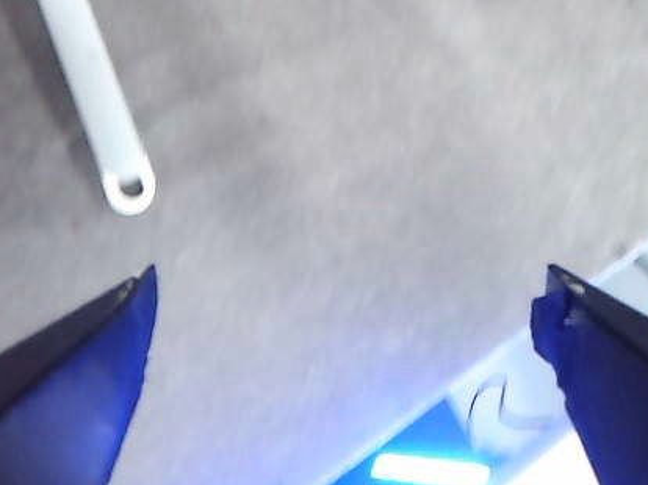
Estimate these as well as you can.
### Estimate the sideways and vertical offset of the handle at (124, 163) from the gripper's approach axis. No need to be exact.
The alignment correction needed for the handle at (124, 163) in the gripper frame is 9 centimetres to the left and 4 centimetres down.

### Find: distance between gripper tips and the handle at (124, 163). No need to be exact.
From the fingertips, the distance to the handle at (124, 163) comes to 19 centimetres.

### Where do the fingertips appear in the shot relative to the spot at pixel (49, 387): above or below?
In the shot, the fingertips are above the spot at pixel (49, 387).

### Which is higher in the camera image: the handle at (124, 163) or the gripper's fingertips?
In the camera image, the handle at (124, 163) appears higher than the gripper's fingertips.

